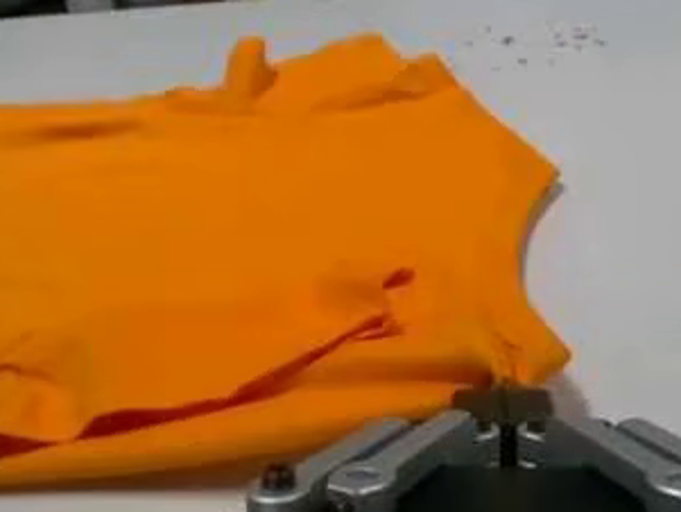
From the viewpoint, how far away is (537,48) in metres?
0.52

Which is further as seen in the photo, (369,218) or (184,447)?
(369,218)

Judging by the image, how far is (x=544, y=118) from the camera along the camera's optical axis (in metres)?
0.43

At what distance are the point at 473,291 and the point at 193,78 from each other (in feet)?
1.13

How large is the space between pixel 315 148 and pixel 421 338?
19.2 cm

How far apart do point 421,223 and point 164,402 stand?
0.14 m

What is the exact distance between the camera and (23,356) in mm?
318

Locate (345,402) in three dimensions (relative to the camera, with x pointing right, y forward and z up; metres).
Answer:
(0.003, 0.265, -0.051)

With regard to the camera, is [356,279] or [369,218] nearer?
[356,279]

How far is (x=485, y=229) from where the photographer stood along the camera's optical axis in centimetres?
33.8

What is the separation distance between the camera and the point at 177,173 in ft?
1.45

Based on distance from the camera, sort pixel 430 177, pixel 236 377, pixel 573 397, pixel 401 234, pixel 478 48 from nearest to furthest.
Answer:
pixel 573 397 → pixel 236 377 → pixel 401 234 → pixel 430 177 → pixel 478 48

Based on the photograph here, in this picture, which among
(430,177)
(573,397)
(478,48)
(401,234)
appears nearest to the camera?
(573,397)

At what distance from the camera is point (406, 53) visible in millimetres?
547

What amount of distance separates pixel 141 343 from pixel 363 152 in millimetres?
169

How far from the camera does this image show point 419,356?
0.871ft

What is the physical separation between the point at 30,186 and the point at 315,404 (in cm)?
26.8

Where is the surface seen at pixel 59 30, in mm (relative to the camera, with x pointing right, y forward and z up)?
(-252, 717, 207)

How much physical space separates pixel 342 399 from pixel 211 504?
0.05m

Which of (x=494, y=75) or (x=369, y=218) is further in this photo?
(x=494, y=75)

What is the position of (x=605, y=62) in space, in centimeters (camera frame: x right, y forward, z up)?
(18.2, 48.3, 13.3)

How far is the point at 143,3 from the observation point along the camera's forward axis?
1975 mm

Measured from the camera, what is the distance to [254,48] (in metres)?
0.52
